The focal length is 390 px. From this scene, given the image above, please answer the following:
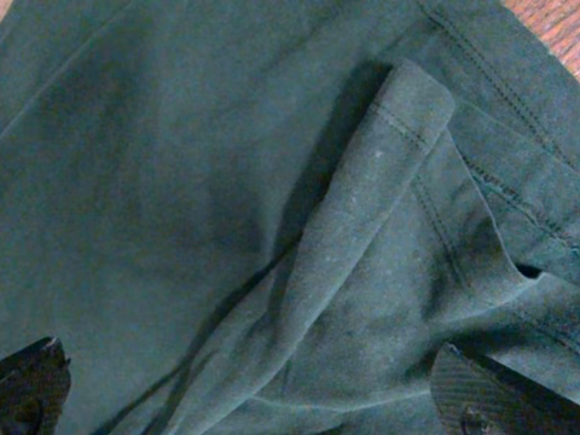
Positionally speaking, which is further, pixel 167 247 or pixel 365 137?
pixel 167 247

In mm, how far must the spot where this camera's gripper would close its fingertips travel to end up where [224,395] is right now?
160

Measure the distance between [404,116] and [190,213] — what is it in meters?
0.13

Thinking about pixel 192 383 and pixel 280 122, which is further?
pixel 192 383

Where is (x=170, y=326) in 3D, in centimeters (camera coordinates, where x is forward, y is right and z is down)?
(24.1, -7.5, 6.9)

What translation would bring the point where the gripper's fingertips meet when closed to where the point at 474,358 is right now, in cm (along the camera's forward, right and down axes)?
(-0.9, 4.8, -0.5)

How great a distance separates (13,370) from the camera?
0.226 ft

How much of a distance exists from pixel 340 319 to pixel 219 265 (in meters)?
0.07

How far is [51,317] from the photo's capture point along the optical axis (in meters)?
0.27

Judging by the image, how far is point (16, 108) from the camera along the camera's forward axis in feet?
0.85

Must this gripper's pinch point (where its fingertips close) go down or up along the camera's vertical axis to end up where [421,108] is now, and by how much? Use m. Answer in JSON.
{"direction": "up", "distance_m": 0.081}

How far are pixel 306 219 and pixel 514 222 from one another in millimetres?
94

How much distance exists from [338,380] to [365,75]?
15.6 cm

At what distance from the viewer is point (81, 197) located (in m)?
0.25

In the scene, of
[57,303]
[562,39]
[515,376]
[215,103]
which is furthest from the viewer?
[57,303]

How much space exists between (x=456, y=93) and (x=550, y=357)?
12.5 centimetres

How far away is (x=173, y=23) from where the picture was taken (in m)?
0.22

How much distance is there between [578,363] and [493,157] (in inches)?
3.79

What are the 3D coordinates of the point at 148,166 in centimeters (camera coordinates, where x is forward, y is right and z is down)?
(23.4, -8.8, -3.2)

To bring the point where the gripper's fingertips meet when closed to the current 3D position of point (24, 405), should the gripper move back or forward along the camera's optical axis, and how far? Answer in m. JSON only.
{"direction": "back", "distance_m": 0.022}

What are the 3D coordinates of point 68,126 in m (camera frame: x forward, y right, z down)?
(0.247, -0.148, -0.061)

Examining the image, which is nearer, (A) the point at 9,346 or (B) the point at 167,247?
(B) the point at 167,247

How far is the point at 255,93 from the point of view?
0.21 meters

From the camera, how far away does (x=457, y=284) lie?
189 mm

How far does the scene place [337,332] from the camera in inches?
8.20

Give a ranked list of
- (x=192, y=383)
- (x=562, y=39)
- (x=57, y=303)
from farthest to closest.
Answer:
(x=57, y=303) > (x=192, y=383) > (x=562, y=39)

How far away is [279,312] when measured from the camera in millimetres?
214
